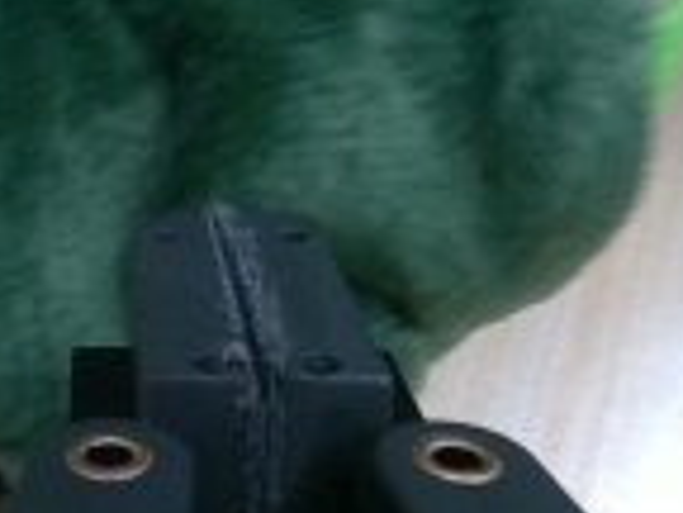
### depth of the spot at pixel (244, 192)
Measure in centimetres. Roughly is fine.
11

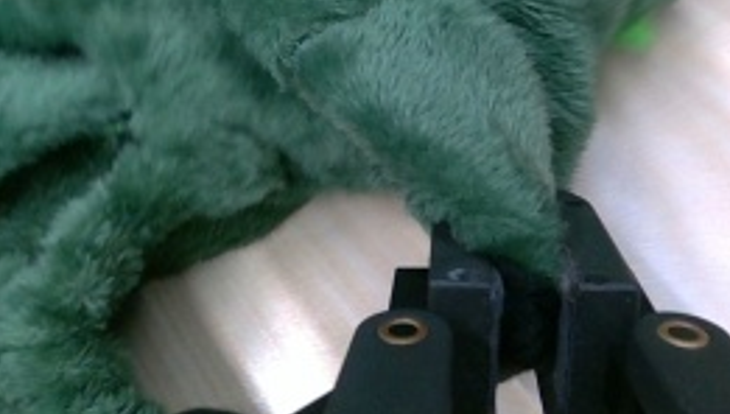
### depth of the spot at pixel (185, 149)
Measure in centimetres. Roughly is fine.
11

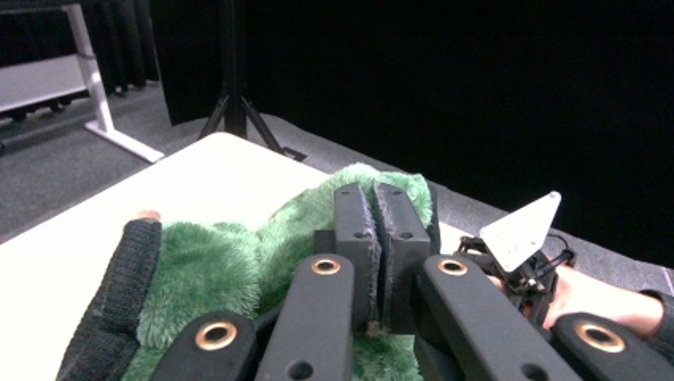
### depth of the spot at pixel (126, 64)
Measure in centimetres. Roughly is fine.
209

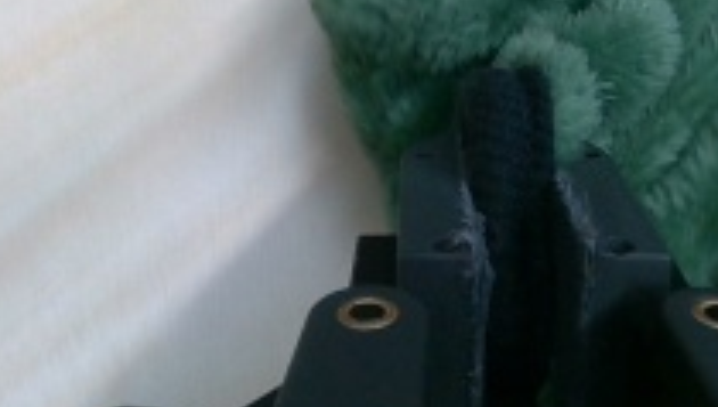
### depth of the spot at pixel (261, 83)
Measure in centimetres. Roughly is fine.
16

